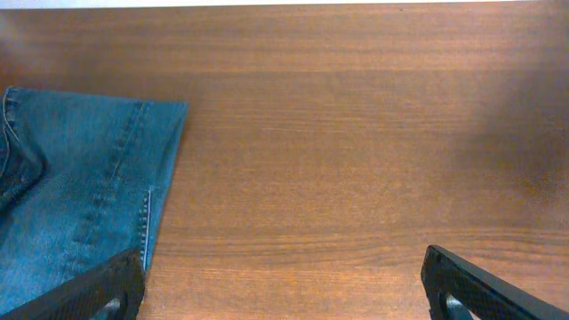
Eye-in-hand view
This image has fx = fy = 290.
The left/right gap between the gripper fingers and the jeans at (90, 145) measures 9 in to the left.
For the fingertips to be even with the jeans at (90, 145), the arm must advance 10 in.
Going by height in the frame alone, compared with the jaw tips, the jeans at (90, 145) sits higher.
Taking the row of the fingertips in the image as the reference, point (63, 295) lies below it.
